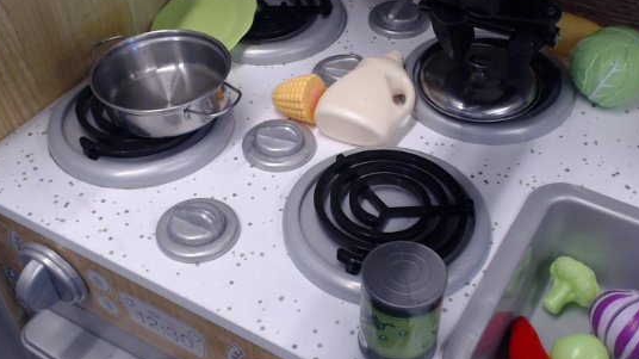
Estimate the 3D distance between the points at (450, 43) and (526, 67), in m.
0.059
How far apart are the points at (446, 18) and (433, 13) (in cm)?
1.0
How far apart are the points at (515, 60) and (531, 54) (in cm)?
1.5
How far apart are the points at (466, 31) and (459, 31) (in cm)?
1.4
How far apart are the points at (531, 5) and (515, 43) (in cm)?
2.7
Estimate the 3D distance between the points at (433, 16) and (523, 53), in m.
0.069
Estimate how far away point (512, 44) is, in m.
0.491
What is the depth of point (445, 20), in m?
0.508
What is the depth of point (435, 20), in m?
0.514
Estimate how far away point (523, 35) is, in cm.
48.2
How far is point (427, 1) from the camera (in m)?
0.520
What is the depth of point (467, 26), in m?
0.542
